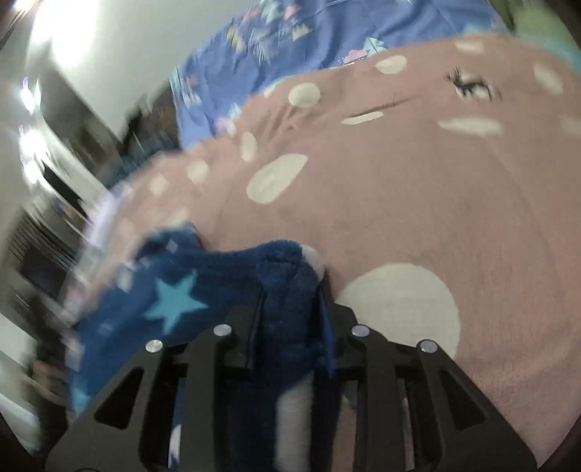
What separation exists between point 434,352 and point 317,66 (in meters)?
0.862

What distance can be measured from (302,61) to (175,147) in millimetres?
757

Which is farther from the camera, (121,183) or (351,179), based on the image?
(121,183)

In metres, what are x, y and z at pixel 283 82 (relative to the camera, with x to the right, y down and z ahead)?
(-0.019, -0.398, 0.496)

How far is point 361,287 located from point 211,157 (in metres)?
0.665

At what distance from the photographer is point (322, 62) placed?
62.3 cm

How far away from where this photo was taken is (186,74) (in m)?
0.836

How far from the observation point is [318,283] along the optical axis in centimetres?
11.5

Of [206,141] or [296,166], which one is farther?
[206,141]

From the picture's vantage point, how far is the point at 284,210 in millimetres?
177

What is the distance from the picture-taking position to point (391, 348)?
2.60 inches

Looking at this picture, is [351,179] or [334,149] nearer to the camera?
[351,179]

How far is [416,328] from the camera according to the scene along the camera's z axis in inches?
3.21

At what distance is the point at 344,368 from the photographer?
64 millimetres

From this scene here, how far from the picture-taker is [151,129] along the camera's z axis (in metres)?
1.077

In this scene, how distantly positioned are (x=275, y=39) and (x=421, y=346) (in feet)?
3.206

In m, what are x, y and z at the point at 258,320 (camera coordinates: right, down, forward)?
(-0.013, 0.035, 0.089)

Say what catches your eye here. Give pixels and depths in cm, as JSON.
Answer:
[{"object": "bedspread", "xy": [420, 198], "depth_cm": 11.6}]
